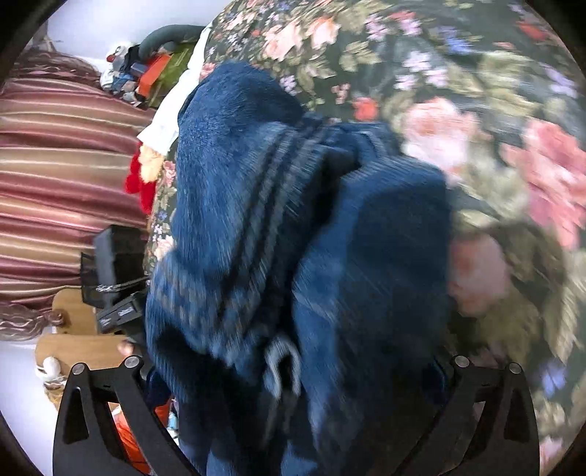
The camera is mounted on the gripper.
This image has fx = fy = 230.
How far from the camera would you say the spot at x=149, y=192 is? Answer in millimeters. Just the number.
509
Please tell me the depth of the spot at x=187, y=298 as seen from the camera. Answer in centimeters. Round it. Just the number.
6
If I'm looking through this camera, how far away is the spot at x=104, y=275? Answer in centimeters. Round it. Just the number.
18
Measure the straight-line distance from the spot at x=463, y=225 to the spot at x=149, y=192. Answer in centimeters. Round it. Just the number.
65
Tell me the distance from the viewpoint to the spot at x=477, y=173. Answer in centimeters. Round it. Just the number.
8
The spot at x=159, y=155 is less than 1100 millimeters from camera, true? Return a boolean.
true
